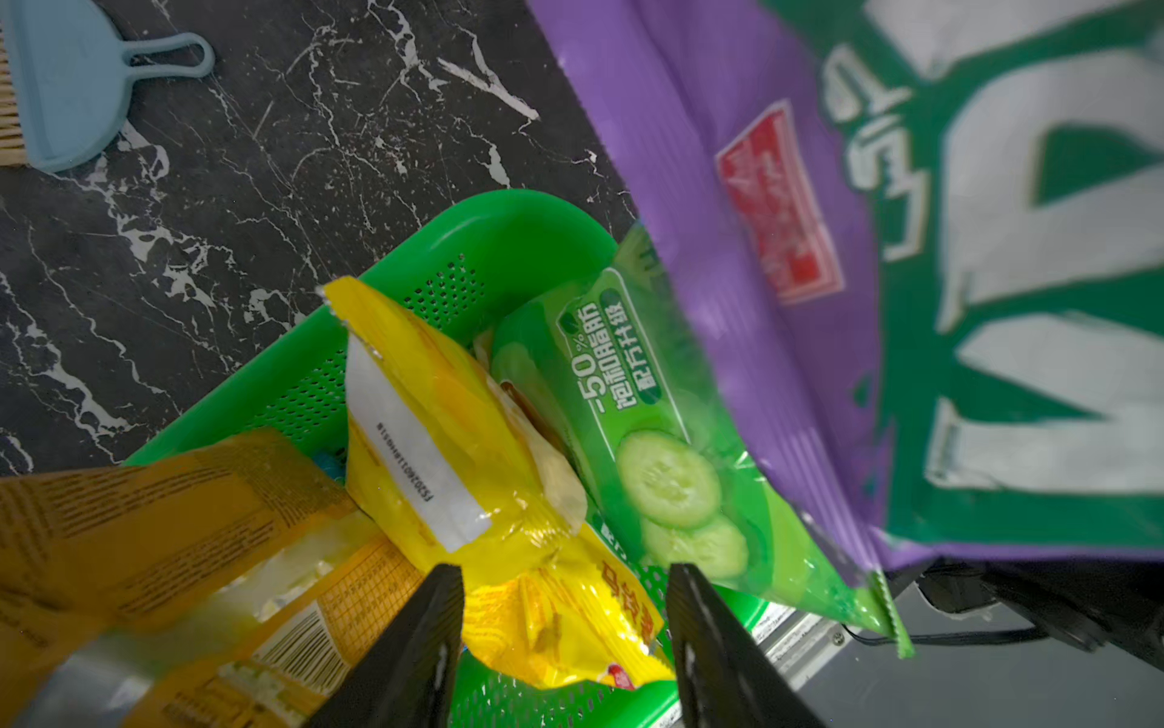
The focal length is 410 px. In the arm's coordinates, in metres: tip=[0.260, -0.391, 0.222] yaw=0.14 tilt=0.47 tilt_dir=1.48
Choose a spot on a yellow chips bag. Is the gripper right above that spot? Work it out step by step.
Yellow chips bag: at (474, 496)
Spot straight below the gripper: (561, 541)
Offset right in the image ~ -0.024 m
Offset up in the image ~ 0.014 m
Image right, in the arm's axes = (cos(yaw), sin(yaw)) = (cos(0.14), sin(0.14)) = (0.990, 0.140)
Image up, in the arm's axes = (-sin(yaw), cos(yaw)) = (-0.140, 0.990)
Move = offset right * image right + offset up * image up = -0.024 * (0.990, 0.140) + 0.014 * (-0.140, 0.990) = (-0.026, 0.011) m
Target = tip + move = (0.260, -0.391) + (-0.026, 0.011) = (0.234, -0.380) m
Distance to move = sqrt((-0.026)**2 + 0.011**2) = 0.028 m
Lined up (within 0.02 m)? 0.028 >= 0.02, so no
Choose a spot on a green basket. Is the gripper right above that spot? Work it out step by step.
Green basket: at (507, 244)
Spot straight below the gripper: (561, 541)
Offset right in the image ~ -0.019 m
Offset up in the image ~ 0.106 m
Image right, in the arm's axes = (cos(yaw), sin(yaw)) = (cos(0.14), sin(0.14)) = (0.990, 0.140)
Image up, in the arm's axes = (-sin(yaw), cos(yaw)) = (-0.140, 0.990)
Move = offset right * image right + offset up * image up = -0.019 * (0.990, 0.140) + 0.106 * (-0.140, 0.990) = (-0.034, 0.102) m
Target = tip + move = (0.260, -0.391) + (-0.034, 0.102) = (0.226, -0.289) m
Distance to move = sqrt((-0.034)**2 + 0.102**2) = 0.108 m
Lined up (within 0.02 m)? 0.108 >= 0.02, so no
